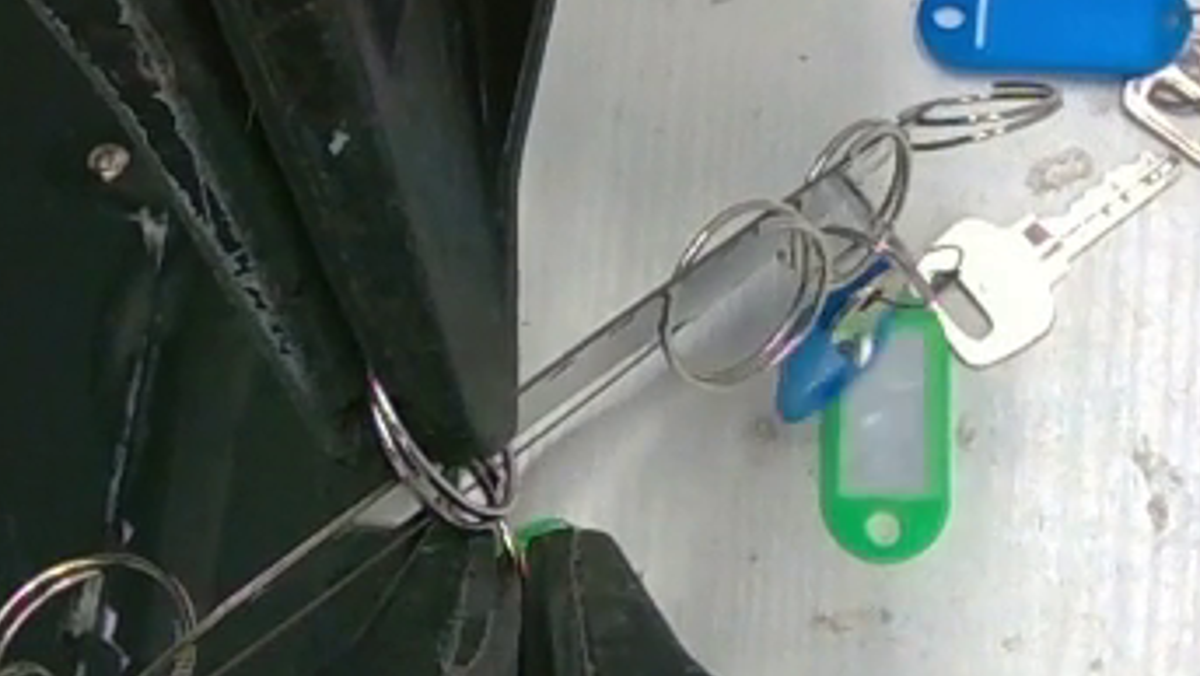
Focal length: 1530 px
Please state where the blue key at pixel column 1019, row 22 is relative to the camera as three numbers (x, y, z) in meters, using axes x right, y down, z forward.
(0.088, -0.066, 0.283)
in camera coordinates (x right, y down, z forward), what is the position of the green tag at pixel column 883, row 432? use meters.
(0.060, 0.010, 0.274)
